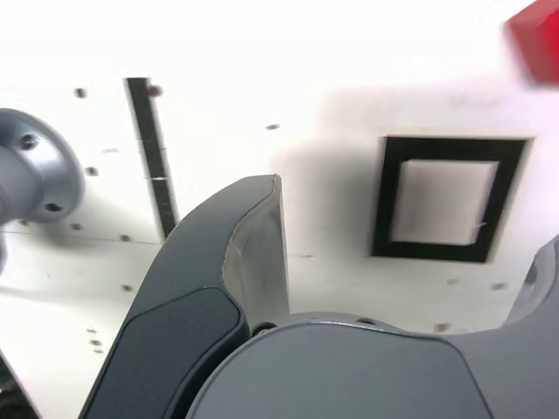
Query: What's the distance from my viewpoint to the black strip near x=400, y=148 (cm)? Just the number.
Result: 24.5
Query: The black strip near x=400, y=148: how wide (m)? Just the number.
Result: 0.092
